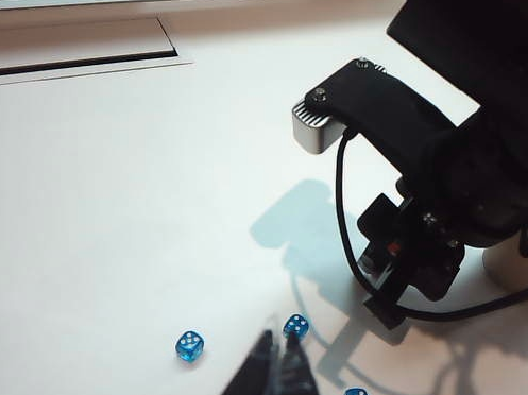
What's the spacing between the jaw tips and the blue dice, in mm? Digits only.
195
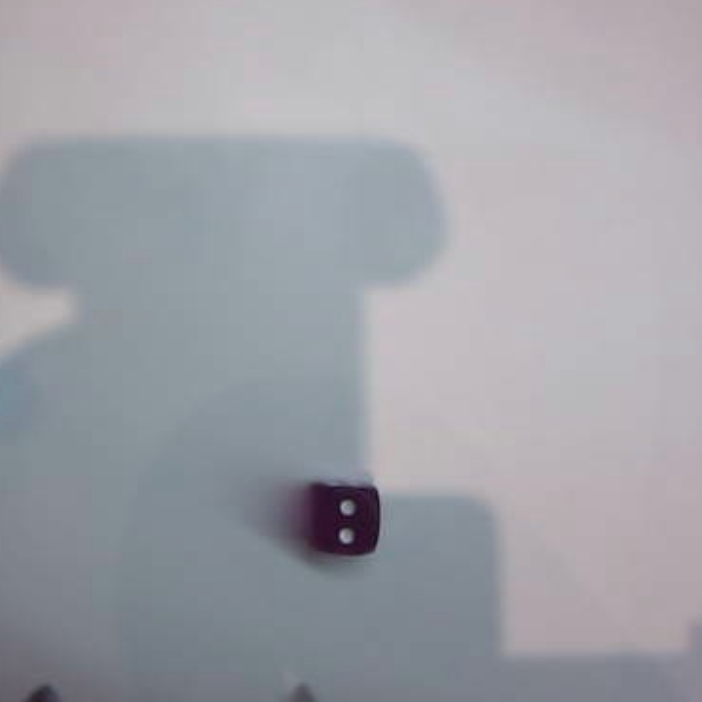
What's the spacing between the jaw tips and the purple die located at (342,518), in mm? Digits only.
58
